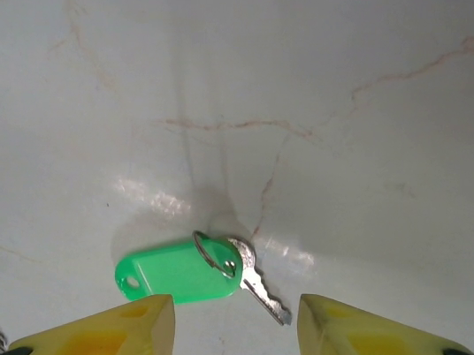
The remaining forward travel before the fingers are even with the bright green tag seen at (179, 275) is 25 mm.
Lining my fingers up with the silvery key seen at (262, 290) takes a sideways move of 9 mm to the right.
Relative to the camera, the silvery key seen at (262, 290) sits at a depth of 119 mm.
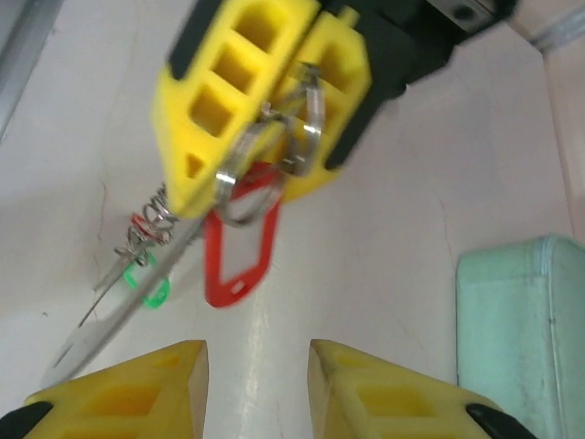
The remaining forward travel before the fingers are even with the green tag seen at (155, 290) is 142 mm.
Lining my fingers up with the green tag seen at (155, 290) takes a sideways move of 66 mm to the left.
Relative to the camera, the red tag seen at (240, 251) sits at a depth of 302 mm.
